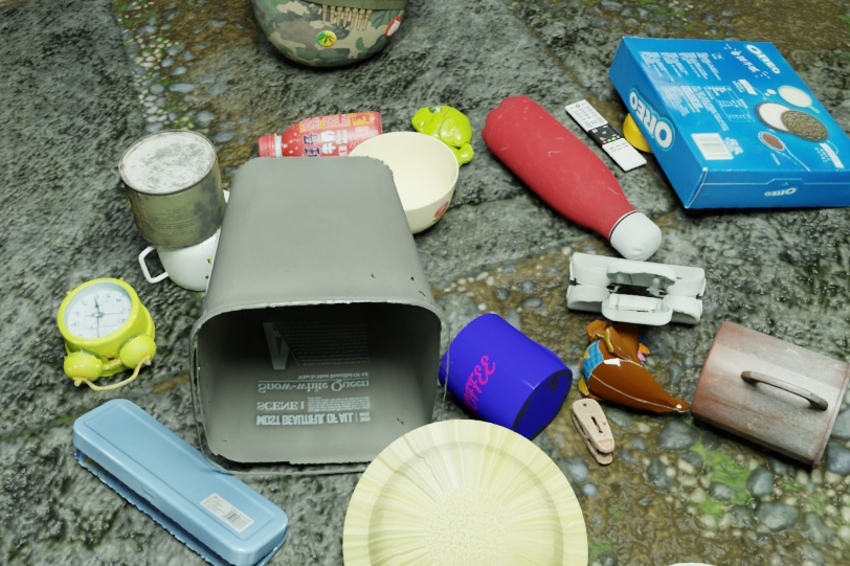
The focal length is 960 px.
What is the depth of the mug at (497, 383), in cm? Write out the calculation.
Opposite edges: (451, 341), (557, 413)
Real span parallel to the image plane ≈ 11.1 cm
Apparent span = √((557 − 451)² + (413 − 341)²) = 128 px
Distance = focal length × real span ÷ apparent span = 960 × 11.1 ÷ 128 = 83.2 cm
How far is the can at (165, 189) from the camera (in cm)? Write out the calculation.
Opposite edges: (172, 130), (172, 248)
Real span parallel to the image plane ≈ 11.3 cm
Apparent span = 248 − 130 = 118 px
Distance = focal length × real span ÷ apparent span = 960 × 11.3 ÷ 118 = 91.9 cm
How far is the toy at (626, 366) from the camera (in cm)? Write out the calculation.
Opposite edges: (587, 325), (689, 408)
Real span parallel to the image plane ≈ 11.6 cm
Apparent span = √((689 − 587)² + (408 − 325)²) = 132 px
Distance = focal length × real span ÷ apparent span = 960 × 11.6 ÷ 132 = 84.4 cm
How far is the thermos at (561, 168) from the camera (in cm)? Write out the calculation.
Opposite edges: (493, 108), (653, 253)
Real span parallel to the image plane ≈ 22.4 cm
Apparent span = √((653 − 493)² + (253 − 108)²) = 216 px
Distance = focal length × real span ÷ apparent span = 960 × 22.4 ÷ 216 = 99.6 cm
